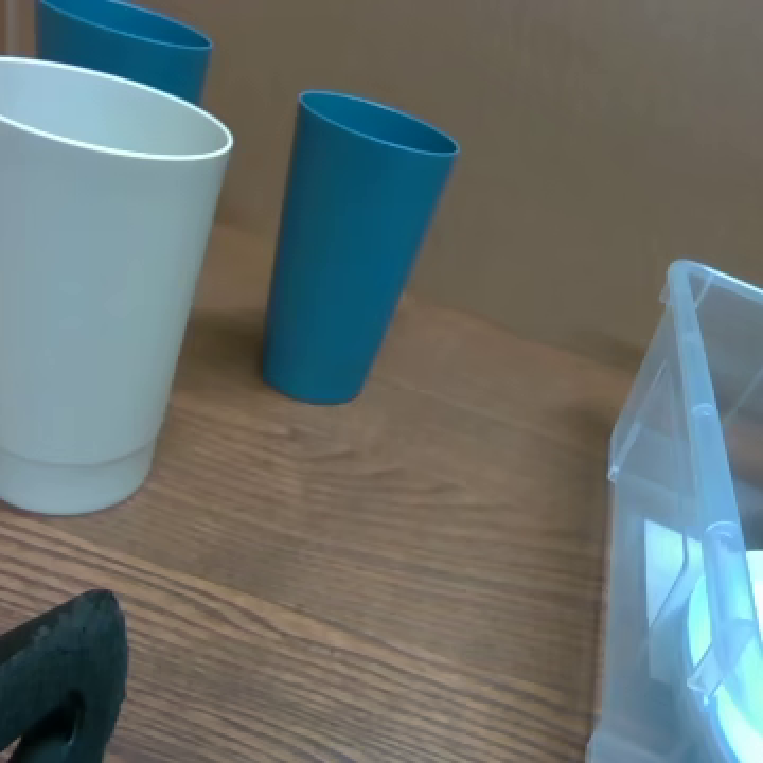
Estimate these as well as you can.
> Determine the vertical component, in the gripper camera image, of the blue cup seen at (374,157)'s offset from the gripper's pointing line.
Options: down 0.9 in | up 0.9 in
up 0.9 in
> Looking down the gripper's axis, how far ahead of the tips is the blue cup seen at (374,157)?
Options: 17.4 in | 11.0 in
11.0 in
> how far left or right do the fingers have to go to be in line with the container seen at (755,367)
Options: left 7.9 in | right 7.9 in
right 7.9 in
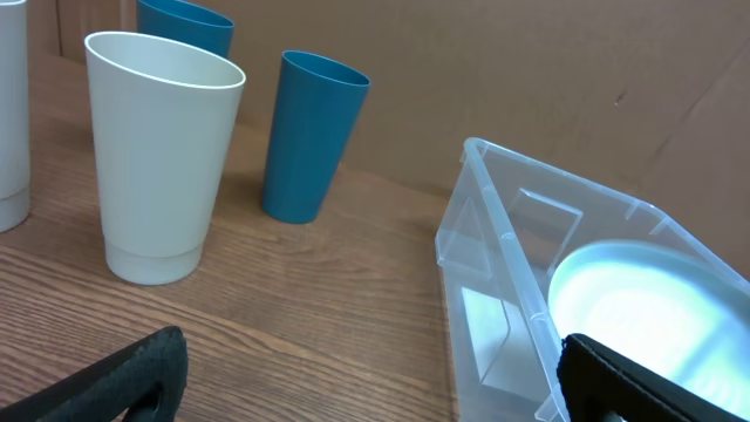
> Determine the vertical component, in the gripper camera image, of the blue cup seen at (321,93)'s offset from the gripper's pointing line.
Up 0.7 in.
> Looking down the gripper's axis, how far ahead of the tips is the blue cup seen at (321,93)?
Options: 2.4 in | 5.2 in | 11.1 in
11.1 in
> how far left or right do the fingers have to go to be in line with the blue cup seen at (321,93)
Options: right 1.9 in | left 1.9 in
left 1.9 in
